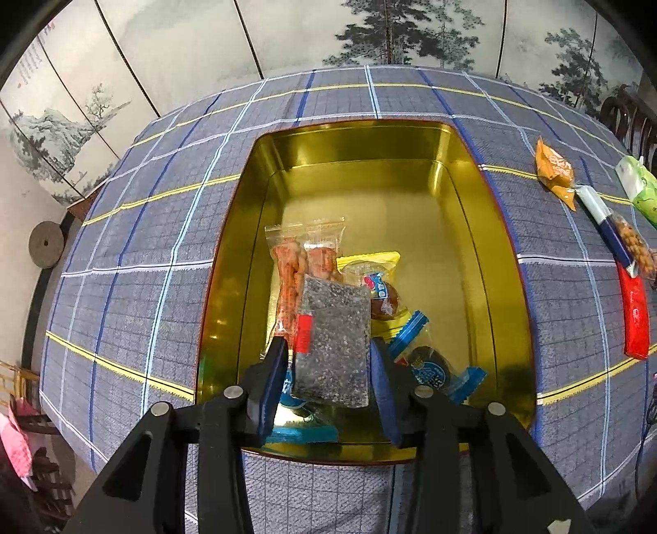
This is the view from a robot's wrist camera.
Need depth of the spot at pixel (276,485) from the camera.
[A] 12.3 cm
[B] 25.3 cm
[A]
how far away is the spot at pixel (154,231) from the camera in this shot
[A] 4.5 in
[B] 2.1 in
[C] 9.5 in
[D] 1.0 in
[C]
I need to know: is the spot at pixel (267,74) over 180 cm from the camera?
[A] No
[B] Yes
[A]
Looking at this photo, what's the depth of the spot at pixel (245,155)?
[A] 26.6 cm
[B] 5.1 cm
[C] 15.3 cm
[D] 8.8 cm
[A]
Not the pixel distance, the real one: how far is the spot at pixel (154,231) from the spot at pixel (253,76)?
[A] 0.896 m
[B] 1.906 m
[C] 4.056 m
[A]
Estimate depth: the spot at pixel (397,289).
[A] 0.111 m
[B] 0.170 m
[B]
